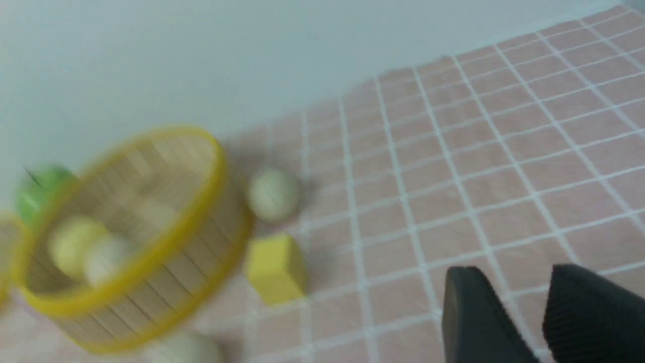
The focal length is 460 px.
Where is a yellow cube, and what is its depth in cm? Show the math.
Position in the image: (276, 273)
Edge pixels: (267, 238), (283, 302)
Apparent size = √((283 − 267)² + (302 − 238)²) = 66 px
Actual size ≈ 5.2 cm
Distance from the camera = focal length × actual size ÷ apparent size = 460 × 5.2 ÷ 66 = 36.2 cm
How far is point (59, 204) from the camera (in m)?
0.43
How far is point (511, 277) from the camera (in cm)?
29.8
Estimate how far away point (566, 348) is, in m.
0.11
